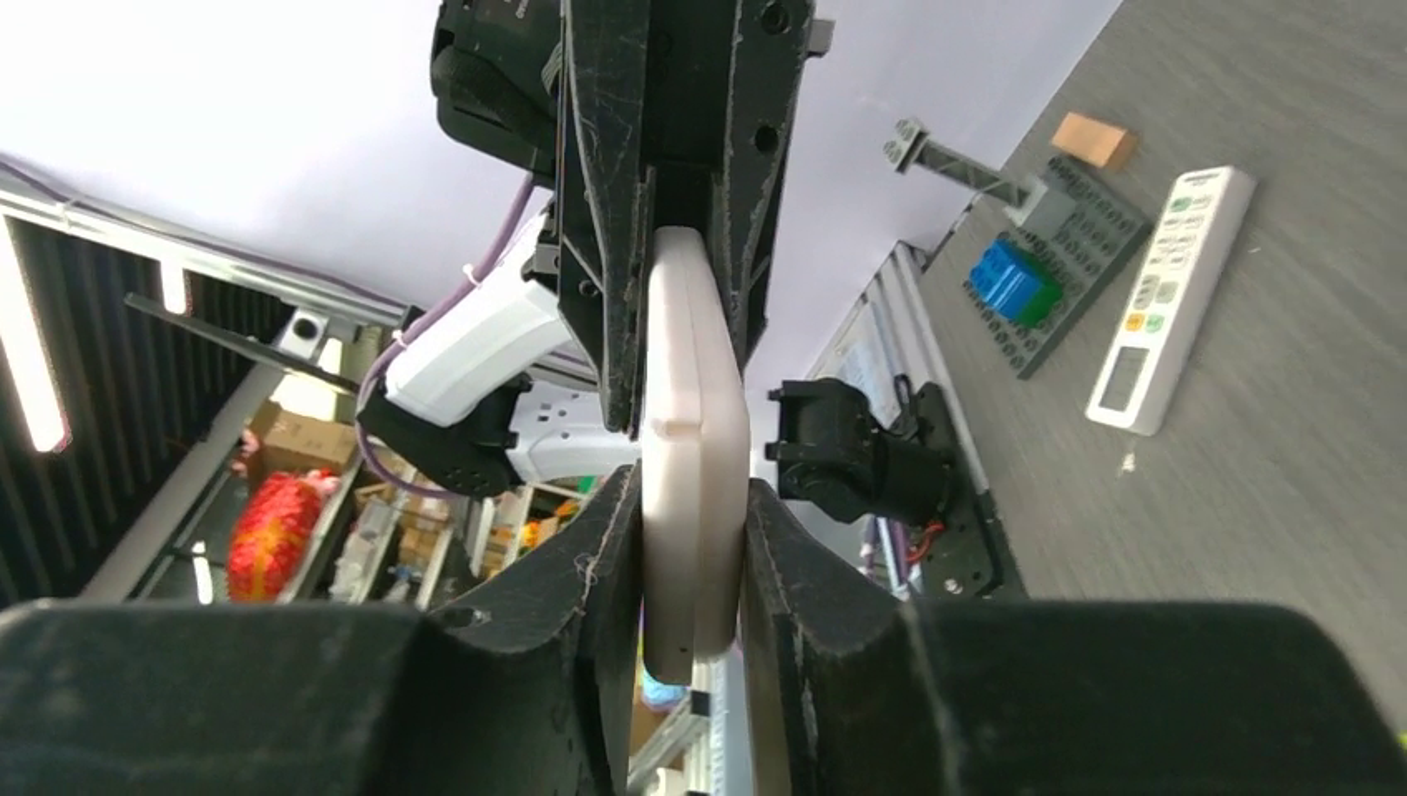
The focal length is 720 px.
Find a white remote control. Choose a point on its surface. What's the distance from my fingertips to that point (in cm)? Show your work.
Where the fingertips would meet: pixel (692, 481), depth: about 14.9 cm
White remote control: pixel (1203, 211), depth: about 37.7 cm
Forward = object depth - fingertip depth = 37.7 - 14.9 = 22.8 cm
Right of the fingertips: about 26.7 cm
Down from the fingertips: about -11.7 cm
Total distance = sqrt(forward^2 + right^2 + down^2) = sqrt(22.8^2 + 26.7^2 + (-11.7)^2) = 37.0 cm
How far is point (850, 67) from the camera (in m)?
0.633
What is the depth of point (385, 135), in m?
0.692
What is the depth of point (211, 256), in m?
0.766
